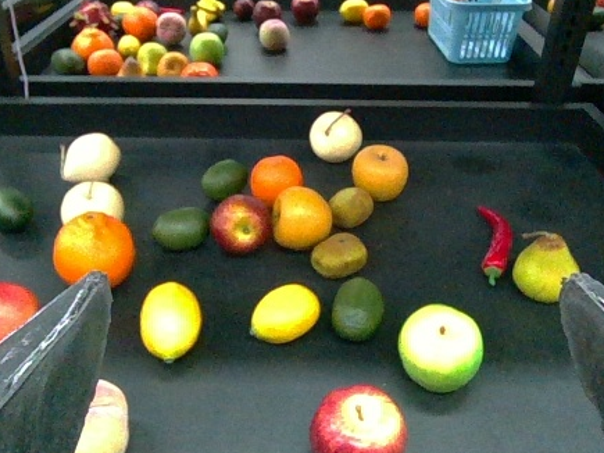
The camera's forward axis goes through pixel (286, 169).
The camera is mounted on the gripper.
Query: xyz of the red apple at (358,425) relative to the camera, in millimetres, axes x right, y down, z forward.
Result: [60, 211, 453]
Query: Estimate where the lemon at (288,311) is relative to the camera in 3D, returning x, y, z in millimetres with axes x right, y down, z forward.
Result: [2, 154, 598]
